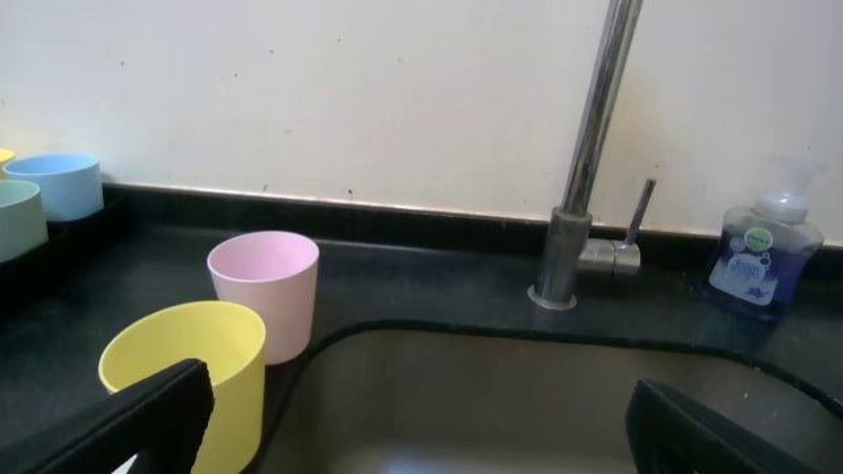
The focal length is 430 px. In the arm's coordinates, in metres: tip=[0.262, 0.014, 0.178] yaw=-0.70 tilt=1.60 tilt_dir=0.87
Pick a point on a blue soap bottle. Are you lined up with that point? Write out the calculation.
Blue soap bottle: at (765, 257)
Spot straight below the gripper: below the picture
Offset right in the picture ≈ 0.326 m
Offset up in the picture ≈ 0.286 m
Picture right, in the arm's axes = (cos(yaw), sin(yaw)) = (cos(-0.70), sin(-0.70)) = (0.765, -0.644)
Picture up, in the arm's axes = (-sin(yaw), cos(yaw)) = (0.644, 0.765)
Move = offset right * picture right + offset up * picture up = 0.326 * (0.765, -0.644) + 0.286 * (0.644, 0.765) = (0.434, 0.009) m
Target = tip + move = (0.262, 0.014) + (0.434, 0.009) = (0.696, 0.023) m
Distance to move = sqrt(0.434^2 + 0.009^2) = 0.434 m
Lined up (within 0.02 m)? 0.434 >= 0.02, so no
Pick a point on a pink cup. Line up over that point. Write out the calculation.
Pink cup: at (265, 292)
Spot straight below the gripper: below the picture
Offset right in the picture ≈ -0.103 m
Offset up in the picture ≈ 0.164 m
Picture right, in the arm's axes = (cos(yaw), sin(yaw)) = (cos(-0.70), sin(-0.70)) = (0.765, -0.644)
Picture up, in the arm's axes = (-sin(yaw), cos(yaw)) = (0.644, 0.765)
Move = offset right * picture right + offset up * picture up = -0.103 * (0.765, -0.644) + 0.164 * (0.644, 0.765) = (0.027, 0.192) m
Target = tip + move = (0.262, 0.014) + (0.027, 0.192) = (0.289, 0.206) m
Distance to move = sqrt(0.027^2 + 0.192^2) = 0.194 m
Lined up before the move (within 0.02 m)? 0.194 >= 0.02, so no
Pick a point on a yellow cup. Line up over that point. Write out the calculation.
Yellow cup: at (235, 416)
Spot straight below the gripper: below the picture
Offset right in the picture ≈ -0.095 m
Offset up in the picture ≈ 0.081 m
Picture right, in the arm's axes = (cos(yaw), sin(yaw)) = (cos(-0.70), sin(-0.70)) = (0.765, -0.644)
Picture up, in the arm's axes = (-sin(yaw), cos(yaw)) = (0.644, 0.765)
Move = offset right * picture right + offset up * picture up = -0.095 * (0.765, -0.644) + 0.081 * (0.644, 0.765) = (-0.021, 0.123) m
Target = tip + move = (0.262, 0.014) + (-0.021, 0.123) = (0.241, 0.137) m
Distance to move = sqrt((-0.021)^2 + 0.123^2) = 0.125 m
Lined up before the move (within 0.02 m)? 0.125 >= 0.02, so no
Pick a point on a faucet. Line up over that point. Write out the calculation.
Faucet: at (594, 157)
Spot straight below the gripper: below the picture
Offset right in the picture ≈ 0.148 m
Offset up in the picture ≈ 0.297 m
Picture right, in the arm's axes = (cos(yaw), sin(yaw)) = (cos(-0.70), sin(-0.70)) = (0.765, -0.644)
Picture up, in the arm's axes = (-sin(yaw), cos(yaw)) = (0.644, 0.765)
Move = offset right * picture right + offset up * picture up = 0.148 * (0.765, -0.644) + 0.297 * (0.644, 0.765) = (0.304, 0.132) m
Target = tip + move = (0.262, 0.014) + (0.304, 0.132) = (0.566, 0.146) m
Distance to move = sqrt(0.304^2 + 0.132^2) = 0.331 m
Lined up before the move (within 0.02 m)? 0.331 >= 0.02, so no
